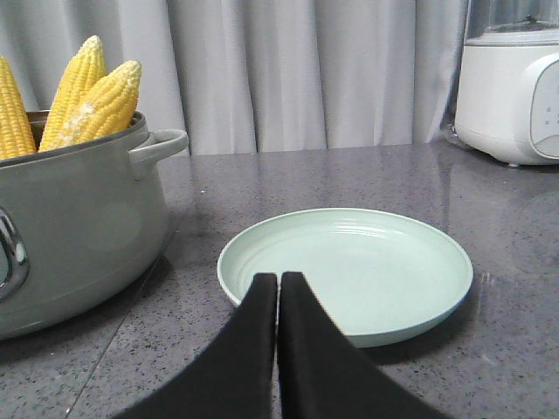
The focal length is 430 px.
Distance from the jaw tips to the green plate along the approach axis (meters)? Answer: Moving straight along its axis, the tool tip reaches the level of the green plate after 0.227 m.
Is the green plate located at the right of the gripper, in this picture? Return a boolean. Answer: True
